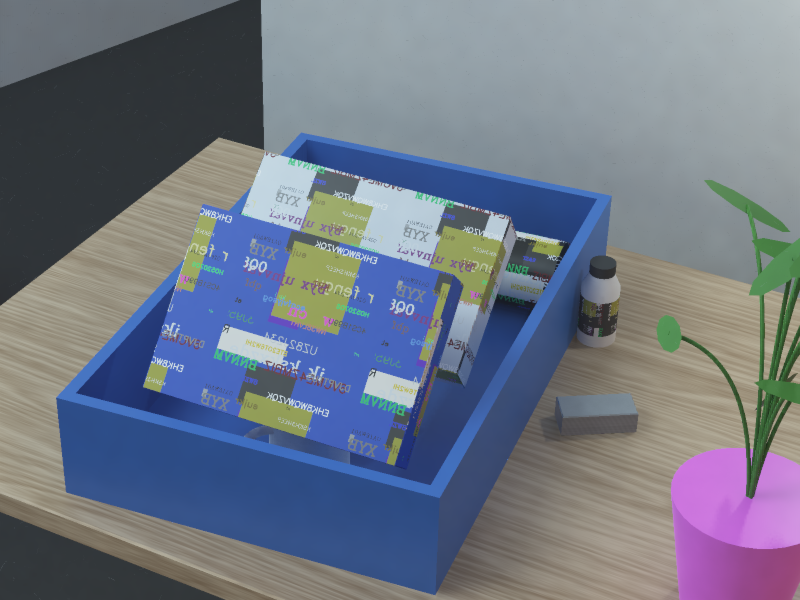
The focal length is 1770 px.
Q1. Compute the real length of the box at 305,335. (Unit: m) Roughly is fine.
A1. 0.3 meters, roughly.

Q2. Is the width of the bottle above 0.1 meters? True or false?
A2. False.

Q3. Longest visible extent of the block at 596,414? (Unit: m) Roughly is fine.
A3. 0.1 meters, roughly.

Q4. Edge to edge, how wide is the box at 305,335? (Unit: m) Roughly is fine.
A4. 0.2 meters wide.

